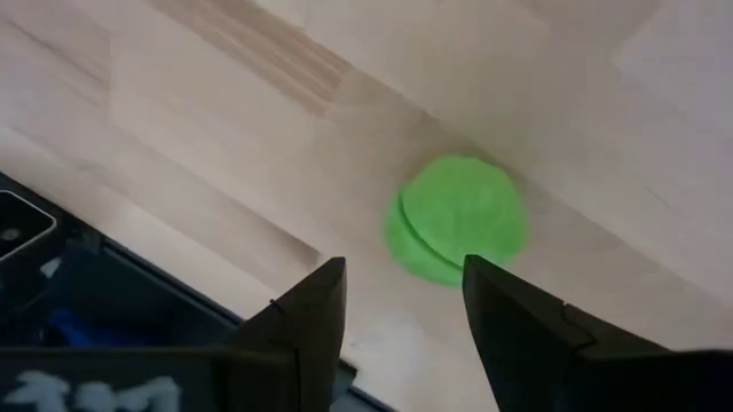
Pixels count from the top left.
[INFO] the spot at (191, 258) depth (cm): 23.6
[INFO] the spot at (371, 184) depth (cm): 17.4
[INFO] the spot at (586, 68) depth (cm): 12.7
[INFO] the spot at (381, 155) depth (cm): 16.5
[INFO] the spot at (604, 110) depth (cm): 13.1
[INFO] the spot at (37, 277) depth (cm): 24.2
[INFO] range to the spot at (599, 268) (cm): 16.4
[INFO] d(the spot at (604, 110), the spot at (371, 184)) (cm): 9.6
